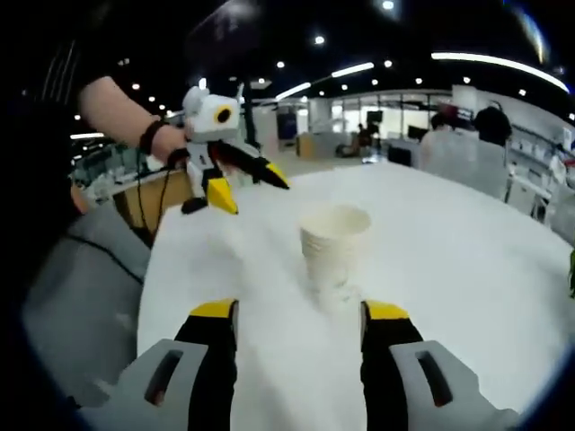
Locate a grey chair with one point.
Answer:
[81,287]

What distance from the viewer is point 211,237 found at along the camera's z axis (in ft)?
1.271

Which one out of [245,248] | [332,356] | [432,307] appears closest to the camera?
[332,356]

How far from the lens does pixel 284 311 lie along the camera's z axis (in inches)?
8.55

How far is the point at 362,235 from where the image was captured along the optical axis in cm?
16.5

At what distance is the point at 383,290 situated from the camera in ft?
0.761

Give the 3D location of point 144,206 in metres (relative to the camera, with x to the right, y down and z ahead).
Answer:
(-1.574, -0.131, 1.498)

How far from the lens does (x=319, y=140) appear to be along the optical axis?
4930 mm

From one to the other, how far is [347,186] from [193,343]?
654mm

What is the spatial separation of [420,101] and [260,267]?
233.25 inches

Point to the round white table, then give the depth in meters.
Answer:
[449, 242], 0.304 meters

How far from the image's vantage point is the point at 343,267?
178 mm

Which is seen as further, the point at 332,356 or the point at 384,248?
the point at 384,248

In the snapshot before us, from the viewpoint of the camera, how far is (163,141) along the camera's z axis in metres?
0.228

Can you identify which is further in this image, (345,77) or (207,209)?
(345,77)

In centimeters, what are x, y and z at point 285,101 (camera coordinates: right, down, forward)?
(-35.5, -357.2, 498.6)

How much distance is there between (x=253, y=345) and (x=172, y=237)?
34.8 cm

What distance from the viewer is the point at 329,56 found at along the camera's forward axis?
3.147 metres

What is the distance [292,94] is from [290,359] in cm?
626.7
